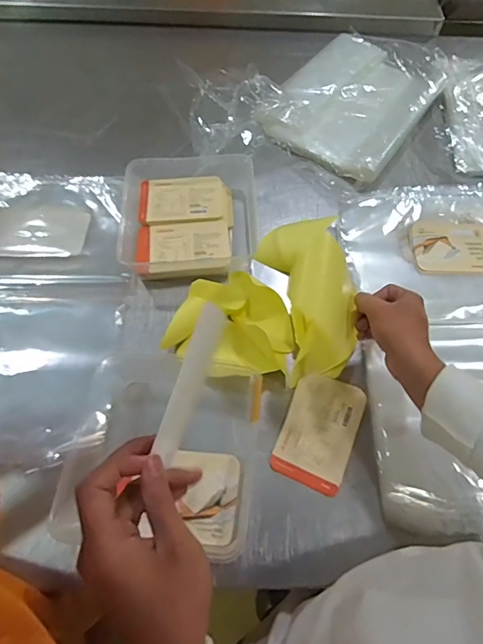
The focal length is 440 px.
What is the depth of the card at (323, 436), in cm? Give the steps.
Opposite edges: (339, 380), (301, 484)
Physical size ≈ 13.8 cm
Size in the image = √((339 - 301)² + (484 - 380)²) = 111 px
Depth = focal length × physical size / size in the image = 440 × 13.8 / 111 = 54.7 cm
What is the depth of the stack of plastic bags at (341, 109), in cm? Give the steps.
Opposite edges: (417, 44), (323, 167)
Physical size ≈ 29.6 cm
Size in the image = √((417 - 323)² + (167 - 44)²) = 155 px
Depth = focal length × physical size / size in the image = 440 × 29.6 / 155 = 84.0 cm
